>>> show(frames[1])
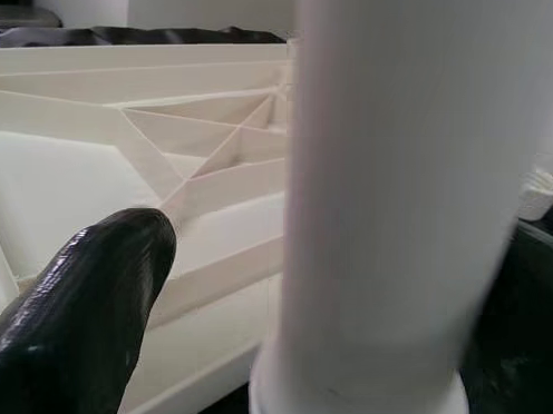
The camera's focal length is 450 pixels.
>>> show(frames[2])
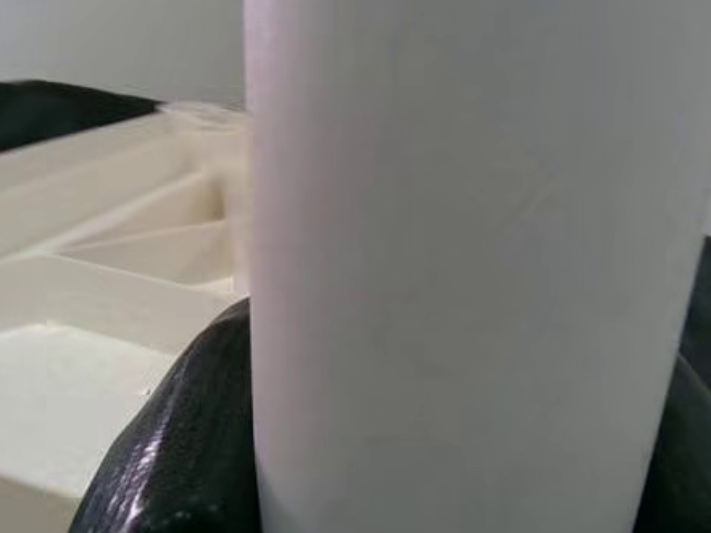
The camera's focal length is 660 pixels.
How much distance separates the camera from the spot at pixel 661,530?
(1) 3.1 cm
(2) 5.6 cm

2

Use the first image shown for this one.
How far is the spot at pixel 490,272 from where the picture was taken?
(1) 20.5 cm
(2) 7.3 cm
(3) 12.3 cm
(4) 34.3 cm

2

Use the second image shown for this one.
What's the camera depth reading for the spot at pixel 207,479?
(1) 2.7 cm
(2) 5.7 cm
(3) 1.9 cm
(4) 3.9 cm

2

